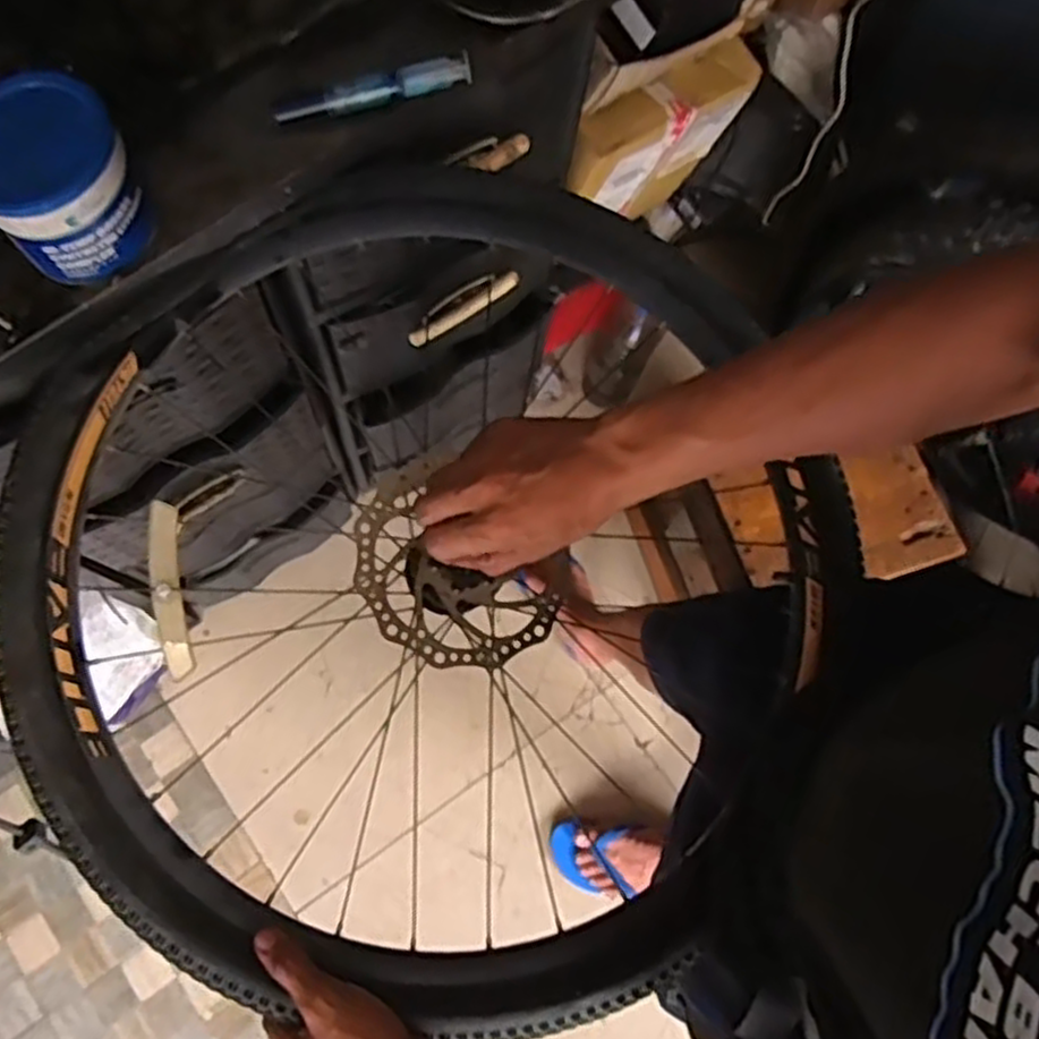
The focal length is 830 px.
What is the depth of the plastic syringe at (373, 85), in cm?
59.8
